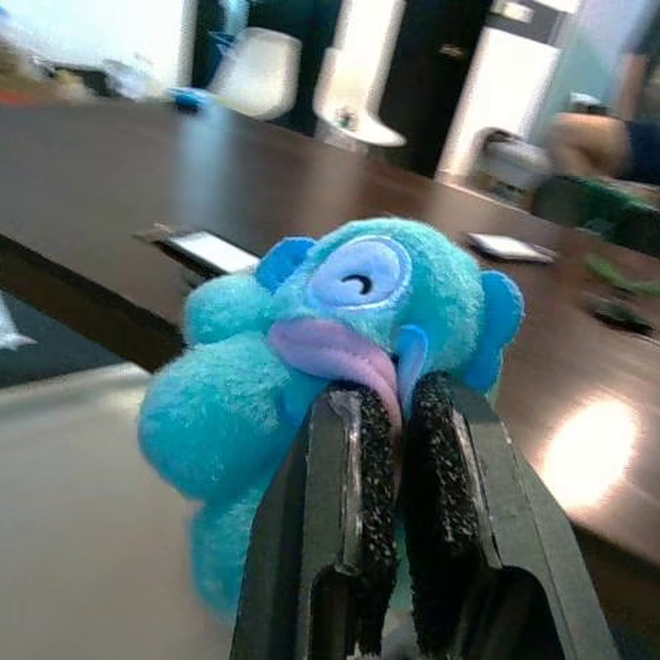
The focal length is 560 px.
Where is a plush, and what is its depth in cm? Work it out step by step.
Pixel: (380, 303)
Edge pixels: (175, 487), (453, 244)
Size in pixels = √((453 − 175)² + (487 − 244)²) = 369 px
True size ≈ 7.2 cm
Distance = focal length × true size / size in pixels = 560 × 7.2 / 369 = 10.9 cm
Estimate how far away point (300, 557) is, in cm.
6.7
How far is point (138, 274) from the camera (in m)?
0.450
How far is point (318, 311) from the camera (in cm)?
10.8
